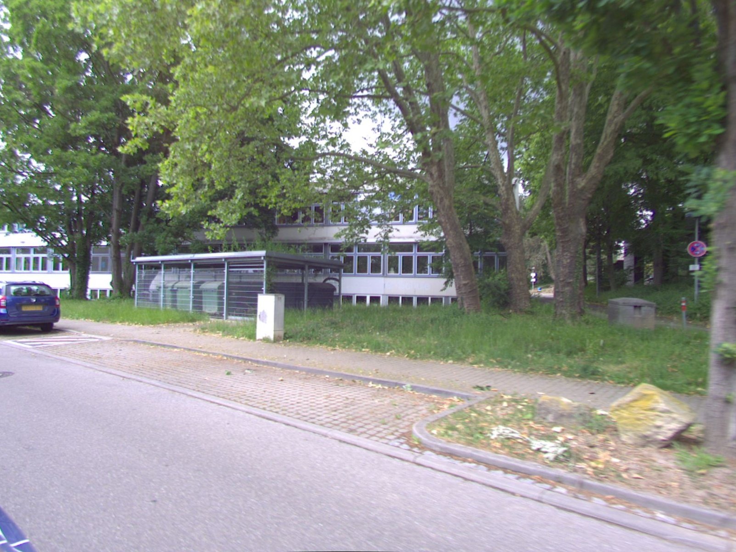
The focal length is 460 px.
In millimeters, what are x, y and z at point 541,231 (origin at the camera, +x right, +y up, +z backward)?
(8868, 2214, -23970)

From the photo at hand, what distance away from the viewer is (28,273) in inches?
1777

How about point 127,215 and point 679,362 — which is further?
point 127,215

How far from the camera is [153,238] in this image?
2450 centimetres

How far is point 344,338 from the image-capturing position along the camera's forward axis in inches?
440

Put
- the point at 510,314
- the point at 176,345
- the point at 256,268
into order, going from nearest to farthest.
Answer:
1. the point at 176,345
2. the point at 510,314
3. the point at 256,268

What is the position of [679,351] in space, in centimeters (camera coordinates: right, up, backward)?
(519, -122, -793)

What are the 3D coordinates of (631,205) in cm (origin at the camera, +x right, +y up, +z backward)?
(1609, 422, -2893)

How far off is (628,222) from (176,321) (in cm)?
2753

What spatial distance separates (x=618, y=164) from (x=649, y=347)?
16.6 metres

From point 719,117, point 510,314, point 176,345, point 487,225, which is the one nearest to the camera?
point 719,117

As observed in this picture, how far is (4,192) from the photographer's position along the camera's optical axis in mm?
24822

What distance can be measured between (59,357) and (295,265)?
29.1 ft

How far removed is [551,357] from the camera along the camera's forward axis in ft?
27.8

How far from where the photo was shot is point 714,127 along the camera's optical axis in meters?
3.57

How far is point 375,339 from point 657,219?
742 inches

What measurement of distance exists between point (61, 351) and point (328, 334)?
5928mm

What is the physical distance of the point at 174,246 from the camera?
2409 cm

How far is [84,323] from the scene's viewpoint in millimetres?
16922

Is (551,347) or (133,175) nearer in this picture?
(551,347)

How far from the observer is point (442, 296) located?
33.5 metres

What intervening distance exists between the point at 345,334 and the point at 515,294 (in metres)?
7.45

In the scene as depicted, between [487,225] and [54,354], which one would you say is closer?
[54,354]
